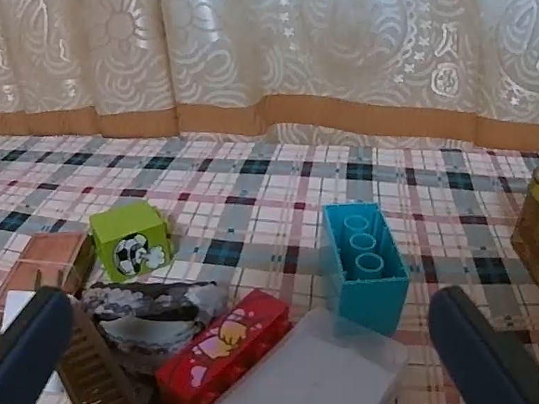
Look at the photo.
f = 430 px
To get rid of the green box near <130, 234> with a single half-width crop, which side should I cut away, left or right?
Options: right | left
left
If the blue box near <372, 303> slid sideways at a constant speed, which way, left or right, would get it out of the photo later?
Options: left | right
left
